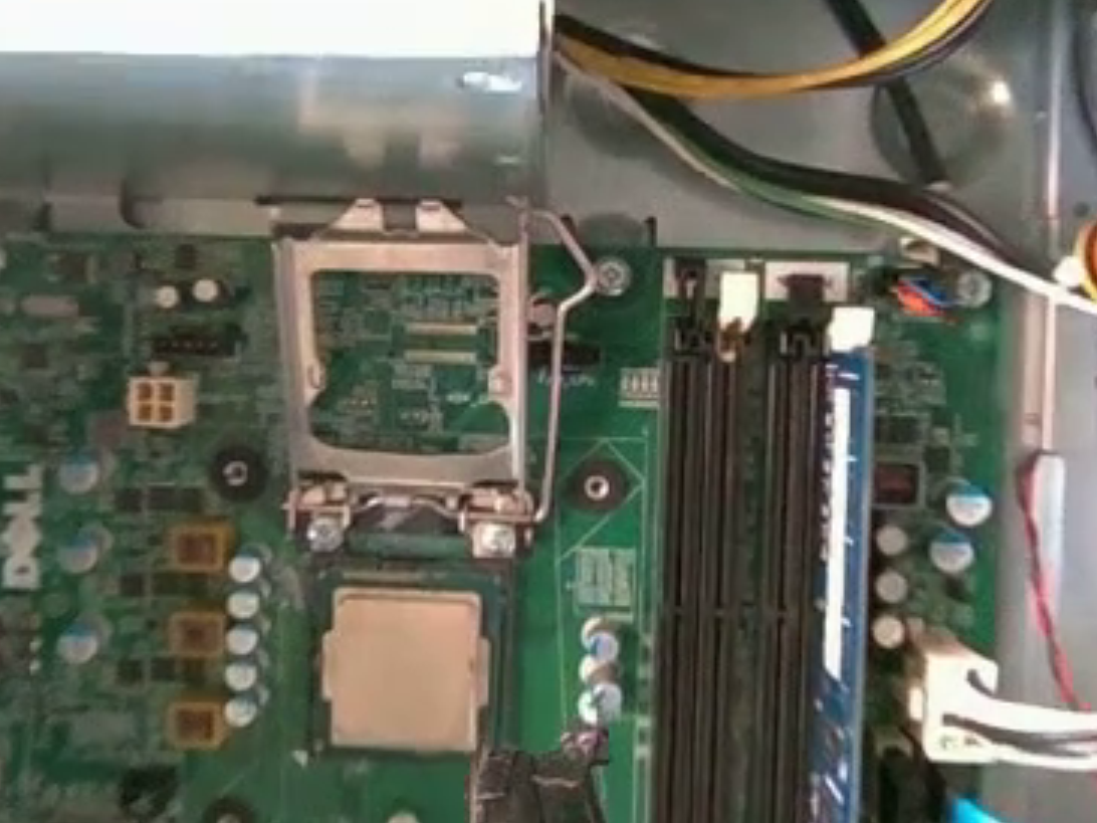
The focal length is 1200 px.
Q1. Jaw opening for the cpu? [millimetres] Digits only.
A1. 34

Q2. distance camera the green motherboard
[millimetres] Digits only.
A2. 253

